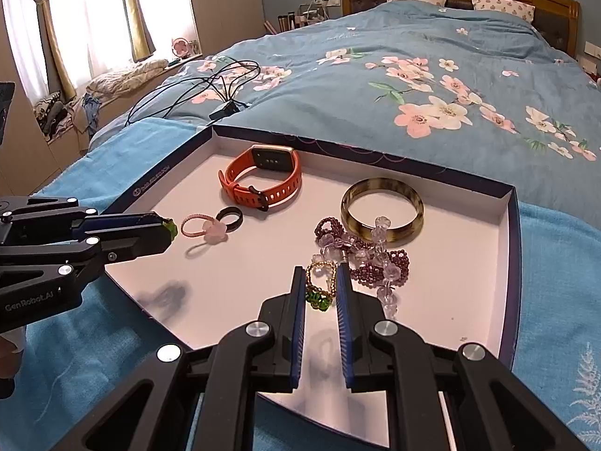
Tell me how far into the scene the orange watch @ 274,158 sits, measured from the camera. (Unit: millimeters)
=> 250 millimeters from the camera.
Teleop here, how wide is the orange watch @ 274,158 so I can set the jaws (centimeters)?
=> Approximately 6.7 centimeters.
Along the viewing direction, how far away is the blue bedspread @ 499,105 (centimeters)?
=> 56.0 centimeters, roughly.
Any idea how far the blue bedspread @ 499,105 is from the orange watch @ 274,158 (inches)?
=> approx 23.6 inches
